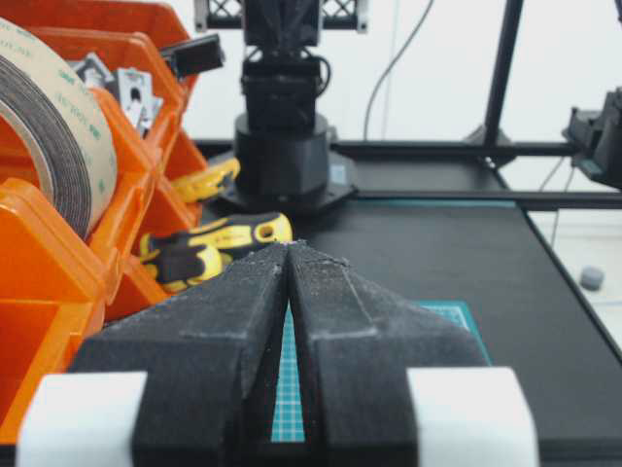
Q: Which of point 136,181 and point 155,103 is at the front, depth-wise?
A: point 136,181
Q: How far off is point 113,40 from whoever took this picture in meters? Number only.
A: 0.518
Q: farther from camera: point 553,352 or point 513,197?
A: point 513,197
